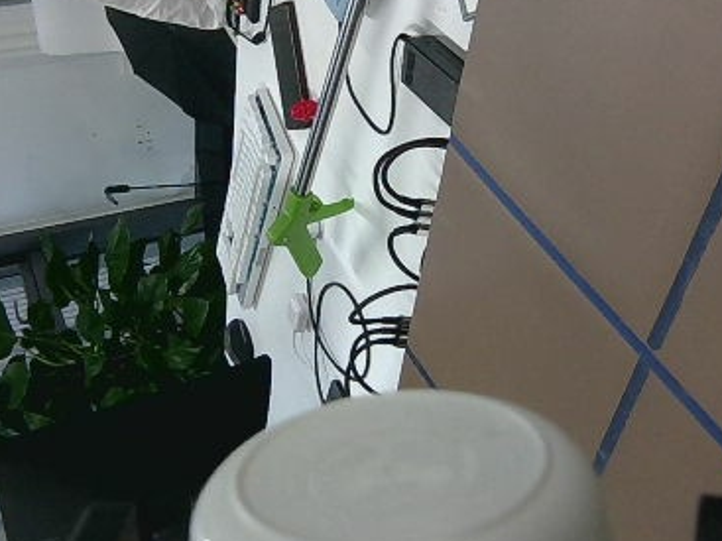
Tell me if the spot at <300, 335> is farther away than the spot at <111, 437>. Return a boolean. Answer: True
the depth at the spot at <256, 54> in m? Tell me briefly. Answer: 1.28 m or so.
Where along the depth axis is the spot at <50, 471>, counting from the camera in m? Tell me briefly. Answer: About 1.00 m.
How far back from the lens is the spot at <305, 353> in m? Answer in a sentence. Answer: It's roughly 1.36 m from the lens.
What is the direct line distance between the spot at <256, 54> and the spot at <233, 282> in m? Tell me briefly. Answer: Roughly 0.43 m in a straight line.
